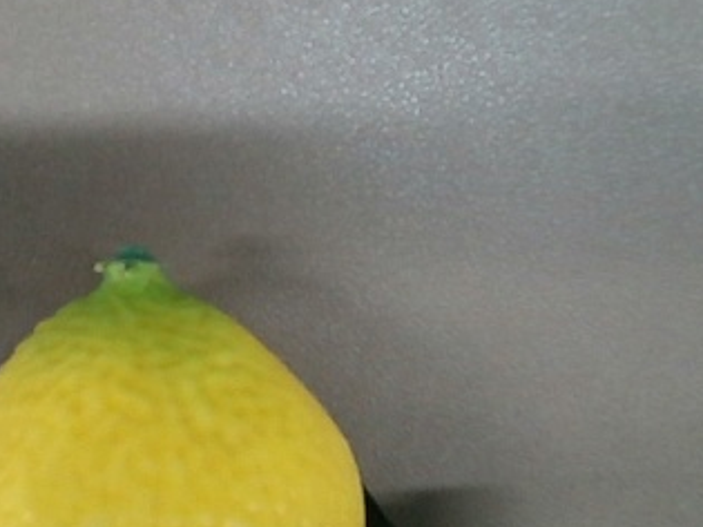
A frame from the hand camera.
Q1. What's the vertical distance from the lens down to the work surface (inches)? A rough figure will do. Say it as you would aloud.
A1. Six inches.

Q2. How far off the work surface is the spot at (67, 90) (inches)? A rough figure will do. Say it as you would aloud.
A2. Zero inches.

